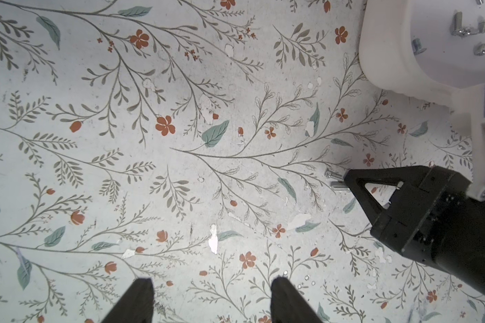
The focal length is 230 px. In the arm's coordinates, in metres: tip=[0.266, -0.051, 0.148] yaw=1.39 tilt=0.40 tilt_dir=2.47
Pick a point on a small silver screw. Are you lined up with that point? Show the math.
Small silver screw: pixel (481, 48)
Going straight down, the gripper lands at: (188, 194)
Gap right in the image ≈ 0.344 m
Gap up in the image ≈ 0.146 m
Image right, in the arm's axes = (cos(yaw), sin(yaw)) = (cos(1.39), sin(1.39)) = (0.180, 0.984)
Image up, in the arm's axes = (-sin(yaw), cos(yaw)) = (-0.984, 0.180)
Move = gap right * image right + gap up * image up = 0.344 * (0.180, 0.984) + 0.146 * (-0.984, 0.180) = (-0.082, 0.365) m
New position = tip + move = (0.266, -0.051) + (-0.082, 0.365) = (0.184, 0.314) m
Distance to move = sqrt((-0.082)^2 + 0.365^2) = 0.374 m
Lined up (within 0.02 m)? 0.374 >= 0.02, so no
